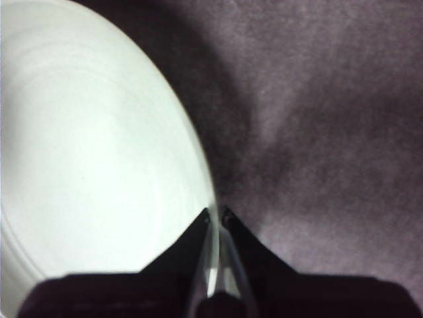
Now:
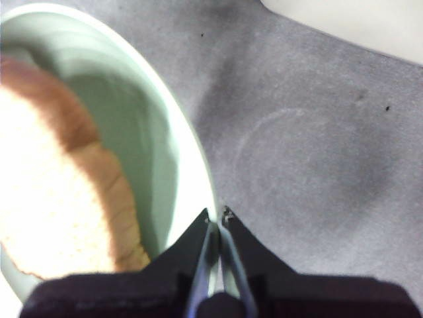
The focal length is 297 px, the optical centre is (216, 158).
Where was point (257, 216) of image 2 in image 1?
[46, 272]
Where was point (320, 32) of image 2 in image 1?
out of view
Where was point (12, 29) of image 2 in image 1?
out of view
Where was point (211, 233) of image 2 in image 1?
on the gripper
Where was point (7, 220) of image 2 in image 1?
out of view
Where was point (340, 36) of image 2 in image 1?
out of view
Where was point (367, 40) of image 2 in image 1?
out of view
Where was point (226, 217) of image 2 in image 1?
on the gripper
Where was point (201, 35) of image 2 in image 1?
out of view
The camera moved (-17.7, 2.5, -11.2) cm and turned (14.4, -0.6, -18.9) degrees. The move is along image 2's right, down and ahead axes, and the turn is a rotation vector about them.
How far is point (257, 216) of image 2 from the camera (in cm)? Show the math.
Match in image 1: (46, 272)
Lens distortion: small
With the camera's turn undone = (46, 272) rotated by (-14.4, 0.6, 18.9) degrees = (-12, 294)
Shift in x = -12 - 257 = -269 px
Pixels from centre = -12 - 216 = -228 px
Depth = (focal length * move right - pixels from centre * move ahead) / shift = (297 * (-17.7) - (-228) * (-11.2)) / (-269) = (-5256.9 - 2553.6) / (-269) = -7810.5 / (-269) = 29.0 cm
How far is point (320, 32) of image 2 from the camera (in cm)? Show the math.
Match in image 1: out of view, so can't triangulate
Depth by eye: about 29.6 cm
